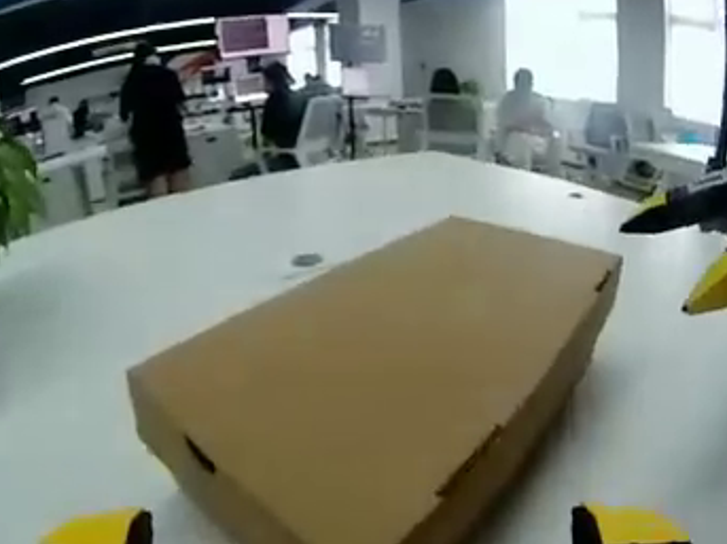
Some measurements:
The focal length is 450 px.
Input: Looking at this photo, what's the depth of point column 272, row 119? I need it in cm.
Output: That's 278.9 cm.
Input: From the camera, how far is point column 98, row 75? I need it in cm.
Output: That's 528.9 cm.
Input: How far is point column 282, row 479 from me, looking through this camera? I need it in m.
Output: I'd estimate 0.134 m.
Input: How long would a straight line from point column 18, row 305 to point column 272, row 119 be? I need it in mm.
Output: roughly 2534 mm
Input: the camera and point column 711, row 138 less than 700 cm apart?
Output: Yep
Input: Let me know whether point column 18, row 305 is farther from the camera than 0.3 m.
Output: Yep
